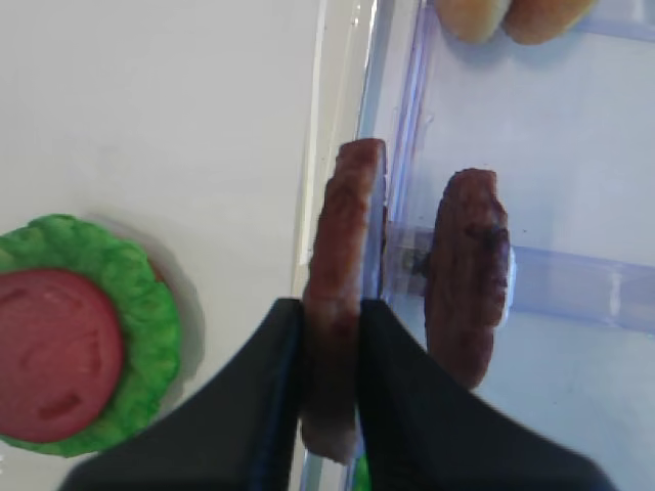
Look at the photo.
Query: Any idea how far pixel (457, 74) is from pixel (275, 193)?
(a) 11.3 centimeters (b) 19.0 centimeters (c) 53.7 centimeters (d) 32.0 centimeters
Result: (a)
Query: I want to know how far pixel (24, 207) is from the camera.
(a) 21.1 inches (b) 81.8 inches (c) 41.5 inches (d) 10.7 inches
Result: (d)
